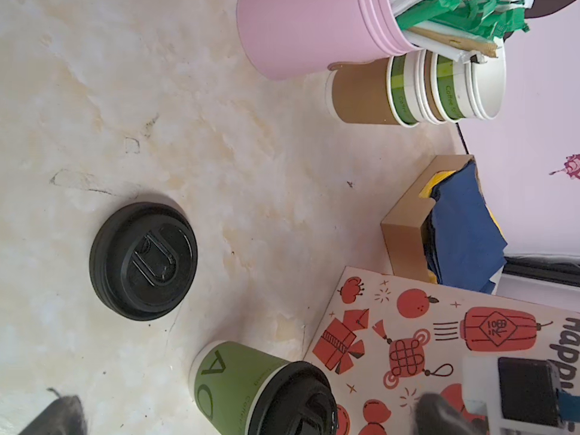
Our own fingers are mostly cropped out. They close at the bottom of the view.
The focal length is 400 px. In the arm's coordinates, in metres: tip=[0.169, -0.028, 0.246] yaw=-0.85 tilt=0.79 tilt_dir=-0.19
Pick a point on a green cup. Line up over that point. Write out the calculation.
Green cup: at (263, 398)
Where the gripper would land: (23, 265)
Error right in the image ≈ 0.136 m
Error up in the image ≈ -0.092 m
Image right, in the arm's axes = (cos(yaw), sin(yaw)) = (cos(-0.85), sin(-0.85)) = (0.660, -0.751)
Image up, in the arm's axes = (-sin(yaw), cos(yaw)) = (0.751, 0.660)
Move = error right × image right + error up × image up = 0.136 × (0.660, -0.751) + (-0.092) × (0.751, 0.660) = (0.021, -0.163) m
Goal = tip + move = (0.169, -0.028) + (0.021, -0.163) = (0.190, -0.191) m
Length of the move = √(0.021² + (-0.163)²) = 0.164 m
Already lined up (within 0.02 m)? 0.164 ≥ 0.02, so no
